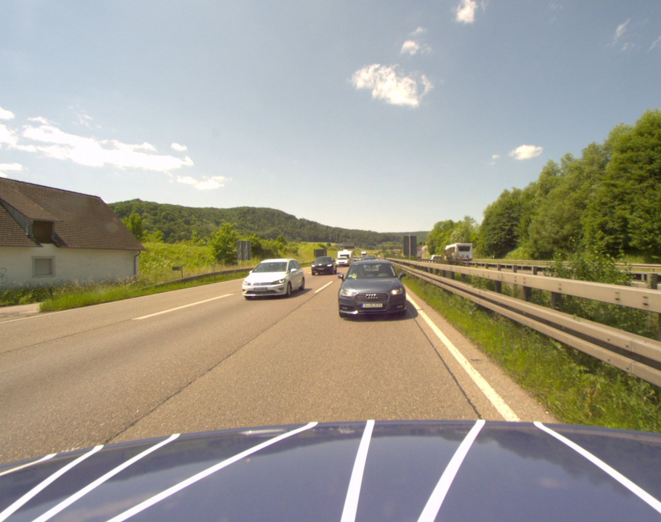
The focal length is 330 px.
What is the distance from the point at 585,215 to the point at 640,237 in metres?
10.2

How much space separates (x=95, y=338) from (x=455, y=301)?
28.1 ft

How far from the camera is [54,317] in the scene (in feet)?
41.2

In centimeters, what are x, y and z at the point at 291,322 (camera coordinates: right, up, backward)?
(-94, -159, -865)

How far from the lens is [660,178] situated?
2429 cm

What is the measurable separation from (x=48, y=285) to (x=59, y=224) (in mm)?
4034

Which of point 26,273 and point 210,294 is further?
point 26,273

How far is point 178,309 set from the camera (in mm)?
12221

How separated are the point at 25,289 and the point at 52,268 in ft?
9.13

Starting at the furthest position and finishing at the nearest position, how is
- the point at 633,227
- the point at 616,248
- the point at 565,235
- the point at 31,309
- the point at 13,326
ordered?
the point at 565,235
the point at 616,248
the point at 633,227
the point at 31,309
the point at 13,326

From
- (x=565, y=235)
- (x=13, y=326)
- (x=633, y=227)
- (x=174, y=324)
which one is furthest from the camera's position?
(x=565, y=235)

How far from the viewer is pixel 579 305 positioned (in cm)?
337

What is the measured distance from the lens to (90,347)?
739 cm

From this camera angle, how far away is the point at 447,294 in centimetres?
912

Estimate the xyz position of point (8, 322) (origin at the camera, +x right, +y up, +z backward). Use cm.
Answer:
(-1031, -200, -1212)

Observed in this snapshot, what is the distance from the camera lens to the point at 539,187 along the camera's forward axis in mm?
49749

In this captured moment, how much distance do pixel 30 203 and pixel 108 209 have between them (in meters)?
6.12

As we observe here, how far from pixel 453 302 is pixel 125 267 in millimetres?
25628

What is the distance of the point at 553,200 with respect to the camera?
135ft

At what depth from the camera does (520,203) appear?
177ft

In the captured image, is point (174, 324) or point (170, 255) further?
point (170, 255)

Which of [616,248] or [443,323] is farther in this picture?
[616,248]

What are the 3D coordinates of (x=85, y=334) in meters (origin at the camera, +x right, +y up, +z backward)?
(-5.87, -1.79, -8.84)
